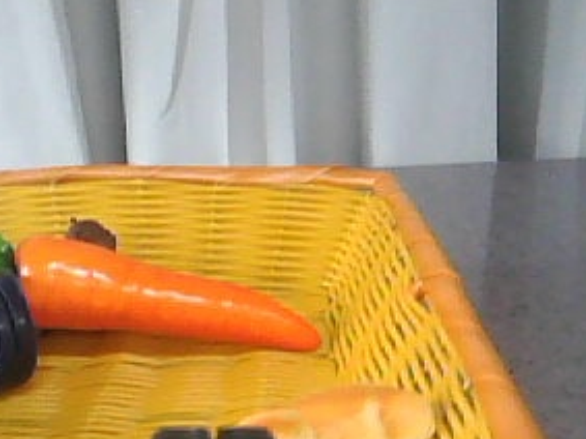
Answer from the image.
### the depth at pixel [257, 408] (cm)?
41.3

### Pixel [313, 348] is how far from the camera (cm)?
45.9

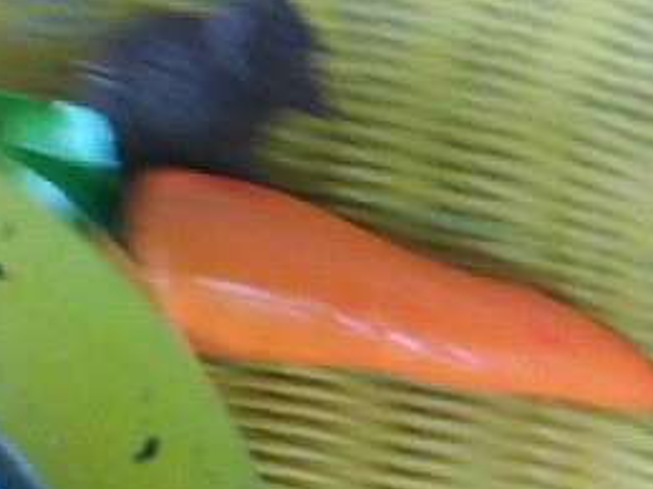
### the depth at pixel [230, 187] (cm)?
28.4

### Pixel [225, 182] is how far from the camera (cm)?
28.5

